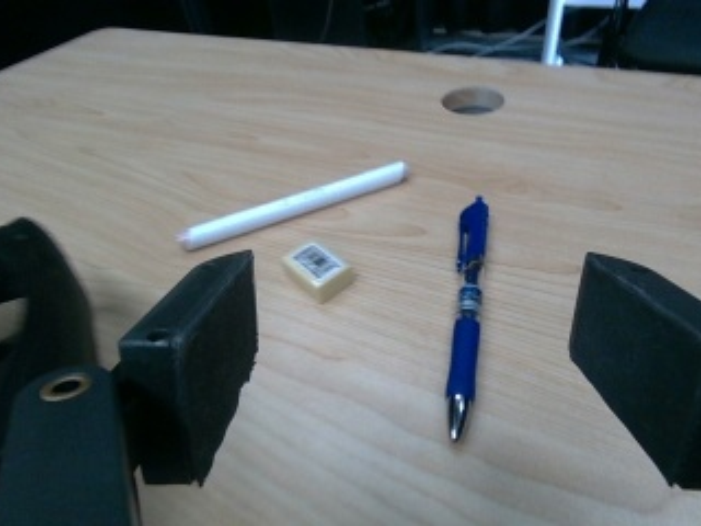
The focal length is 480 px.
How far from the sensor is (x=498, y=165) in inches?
12.16

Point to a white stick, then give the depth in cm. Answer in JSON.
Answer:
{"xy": [292, 202], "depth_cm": 28.8}

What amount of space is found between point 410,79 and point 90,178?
0.274m

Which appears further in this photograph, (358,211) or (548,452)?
(358,211)

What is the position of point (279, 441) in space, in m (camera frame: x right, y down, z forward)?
(-0.028, 0.071, 0.189)

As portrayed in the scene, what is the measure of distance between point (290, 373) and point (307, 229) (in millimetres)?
100

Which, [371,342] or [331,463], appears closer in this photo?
[331,463]

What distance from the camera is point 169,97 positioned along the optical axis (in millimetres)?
458

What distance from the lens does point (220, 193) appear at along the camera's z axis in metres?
0.325

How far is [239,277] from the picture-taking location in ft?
0.293

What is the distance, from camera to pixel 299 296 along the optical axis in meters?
0.246

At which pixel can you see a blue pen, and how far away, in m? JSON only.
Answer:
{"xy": [467, 318], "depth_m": 0.207}

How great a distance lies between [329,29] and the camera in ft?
4.959

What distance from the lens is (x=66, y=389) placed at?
66mm

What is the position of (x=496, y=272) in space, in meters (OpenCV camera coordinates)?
(0.074, 0.005, 0.240)

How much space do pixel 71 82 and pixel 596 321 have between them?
1.944 feet

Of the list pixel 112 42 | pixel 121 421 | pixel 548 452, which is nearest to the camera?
pixel 121 421

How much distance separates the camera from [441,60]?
1.465 feet

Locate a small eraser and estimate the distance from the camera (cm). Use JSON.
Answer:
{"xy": [316, 268], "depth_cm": 24.0}

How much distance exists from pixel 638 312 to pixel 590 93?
0.350m
